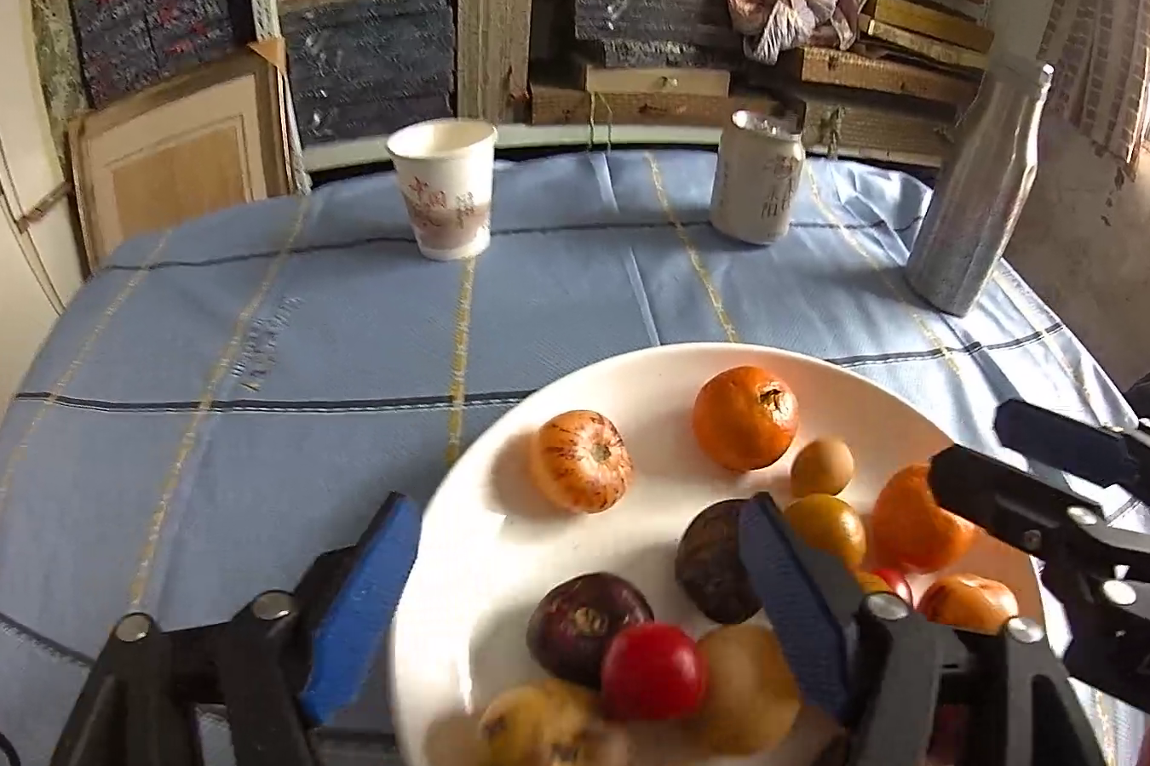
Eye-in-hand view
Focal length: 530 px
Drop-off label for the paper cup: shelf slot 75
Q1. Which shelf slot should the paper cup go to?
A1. Shelf slot 75

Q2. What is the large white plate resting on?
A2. The white plate is resting on a table covered with a blue cloth.

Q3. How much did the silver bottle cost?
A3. I can't tell from the photo what the silver bottle cost.

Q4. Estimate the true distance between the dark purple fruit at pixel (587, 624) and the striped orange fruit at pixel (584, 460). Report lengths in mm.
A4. 60

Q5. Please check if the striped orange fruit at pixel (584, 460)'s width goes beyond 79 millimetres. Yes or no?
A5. No

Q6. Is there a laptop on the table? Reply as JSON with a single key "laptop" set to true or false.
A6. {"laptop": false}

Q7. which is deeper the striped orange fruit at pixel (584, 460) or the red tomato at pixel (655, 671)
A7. striped orange fruit

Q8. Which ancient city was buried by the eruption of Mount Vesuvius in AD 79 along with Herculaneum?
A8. Pompeii was buried along with Herculaneum by that eruption.

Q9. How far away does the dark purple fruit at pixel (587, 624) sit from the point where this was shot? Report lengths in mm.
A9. 154

